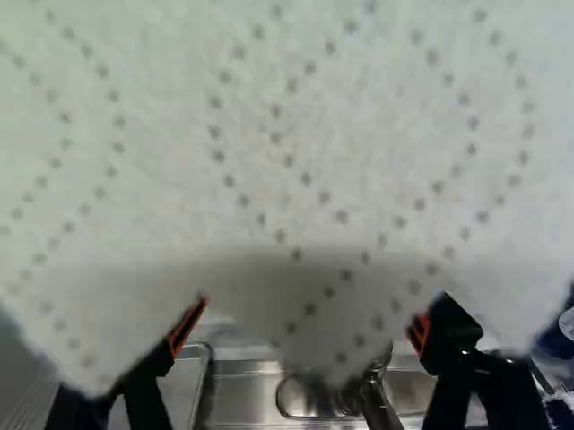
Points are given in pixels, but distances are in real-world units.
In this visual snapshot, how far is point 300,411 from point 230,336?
16.4cm

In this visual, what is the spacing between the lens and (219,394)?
1.169ft

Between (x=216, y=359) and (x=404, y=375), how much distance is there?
0.333 metres

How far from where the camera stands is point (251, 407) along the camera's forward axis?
13.43 inches

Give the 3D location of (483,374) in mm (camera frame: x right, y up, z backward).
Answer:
(92, -74, -102)

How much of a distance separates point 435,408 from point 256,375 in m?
0.375

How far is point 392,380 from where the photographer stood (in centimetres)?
35.0

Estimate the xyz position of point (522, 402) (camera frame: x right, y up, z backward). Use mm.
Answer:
(90, -71, -80)

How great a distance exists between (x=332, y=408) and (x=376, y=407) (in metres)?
0.153

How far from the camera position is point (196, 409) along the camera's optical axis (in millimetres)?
331

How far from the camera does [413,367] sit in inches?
14.35

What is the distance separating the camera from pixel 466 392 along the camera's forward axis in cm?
8.7

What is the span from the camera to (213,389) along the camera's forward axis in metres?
0.363

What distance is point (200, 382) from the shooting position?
35.7 cm

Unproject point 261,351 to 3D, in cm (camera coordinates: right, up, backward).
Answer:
(-6.5, -24.3, -40.6)

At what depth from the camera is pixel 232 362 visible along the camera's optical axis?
0.394 meters
